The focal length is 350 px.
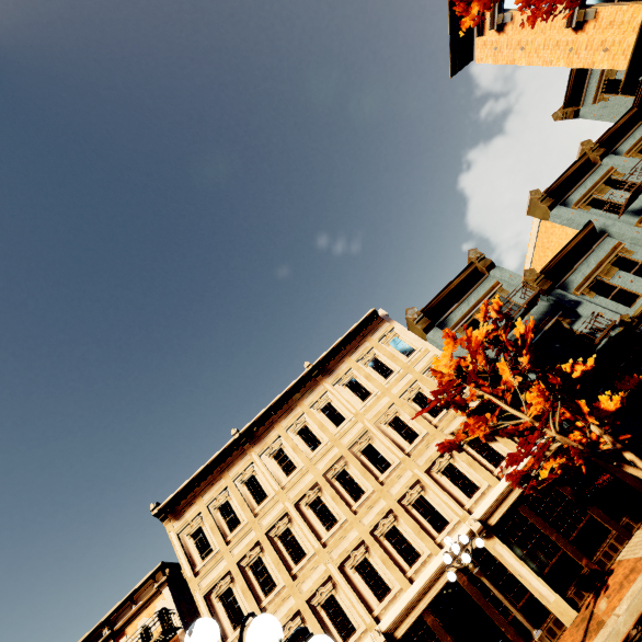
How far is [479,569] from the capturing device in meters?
9.73

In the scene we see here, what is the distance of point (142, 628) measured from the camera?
15169 millimetres

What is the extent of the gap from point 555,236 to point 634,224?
3472 mm

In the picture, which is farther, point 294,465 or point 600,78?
point 600,78

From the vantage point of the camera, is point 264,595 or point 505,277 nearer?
point 264,595

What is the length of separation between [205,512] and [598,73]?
112 feet

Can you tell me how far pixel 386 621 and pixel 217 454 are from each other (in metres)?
9.84

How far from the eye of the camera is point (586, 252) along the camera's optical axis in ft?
58.0

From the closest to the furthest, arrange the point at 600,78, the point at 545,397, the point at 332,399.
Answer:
the point at 545,397 → the point at 332,399 → the point at 600,78

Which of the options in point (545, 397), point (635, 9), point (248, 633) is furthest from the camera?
point (635, 9)

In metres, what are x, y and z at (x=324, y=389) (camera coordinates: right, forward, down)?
(0.21, 18.00, 3.57)

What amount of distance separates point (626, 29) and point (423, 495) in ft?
58.4

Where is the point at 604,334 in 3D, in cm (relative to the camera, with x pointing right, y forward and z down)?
(1106, 1363, 56)

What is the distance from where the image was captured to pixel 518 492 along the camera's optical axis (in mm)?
12798

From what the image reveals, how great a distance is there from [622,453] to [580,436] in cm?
145

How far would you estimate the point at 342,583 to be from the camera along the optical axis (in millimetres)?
12893

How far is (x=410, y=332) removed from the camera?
61.1ft

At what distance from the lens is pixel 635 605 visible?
7.83 metres

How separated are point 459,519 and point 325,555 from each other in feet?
17.7

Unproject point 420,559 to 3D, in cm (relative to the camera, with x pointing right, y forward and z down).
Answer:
(368, 1267, 884)

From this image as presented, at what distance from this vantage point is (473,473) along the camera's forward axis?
544 inches

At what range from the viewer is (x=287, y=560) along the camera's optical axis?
14.1 metres

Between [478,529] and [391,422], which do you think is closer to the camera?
[478,529]
